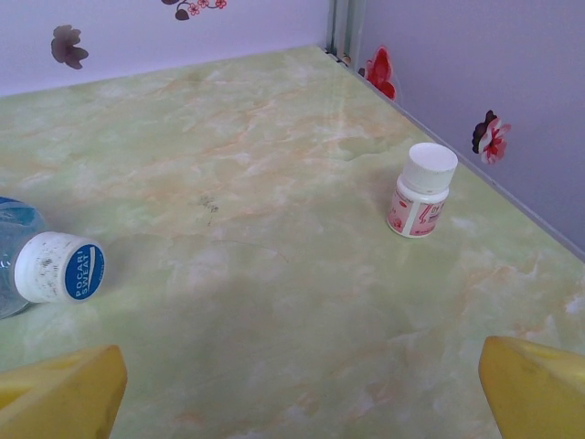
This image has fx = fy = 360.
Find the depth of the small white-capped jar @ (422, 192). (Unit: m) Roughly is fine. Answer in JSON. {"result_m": 0.19}
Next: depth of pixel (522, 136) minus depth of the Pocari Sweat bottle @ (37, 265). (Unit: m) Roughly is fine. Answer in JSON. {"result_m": 0.15}
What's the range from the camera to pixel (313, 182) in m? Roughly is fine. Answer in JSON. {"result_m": 0.25}
